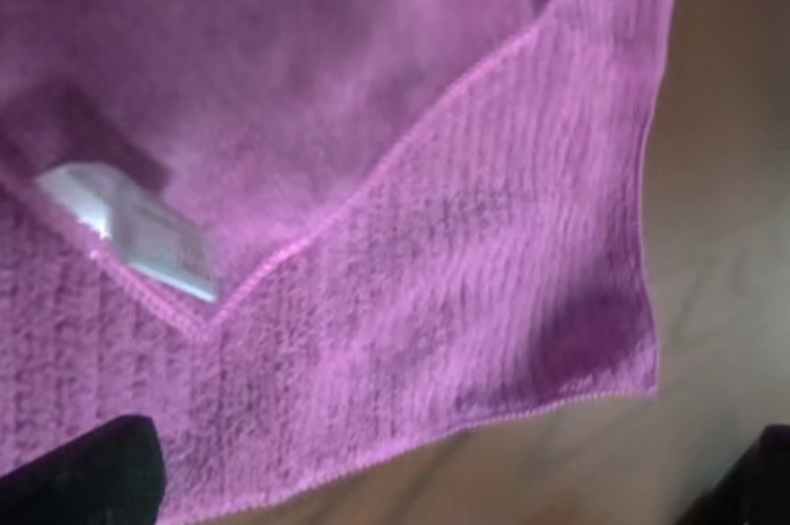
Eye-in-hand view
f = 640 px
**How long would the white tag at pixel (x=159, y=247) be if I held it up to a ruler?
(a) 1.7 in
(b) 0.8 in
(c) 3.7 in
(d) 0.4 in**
(a)

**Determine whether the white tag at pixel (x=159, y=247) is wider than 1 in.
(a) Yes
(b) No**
(b)

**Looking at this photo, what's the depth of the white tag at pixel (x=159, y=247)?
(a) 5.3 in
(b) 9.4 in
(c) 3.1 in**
(a)

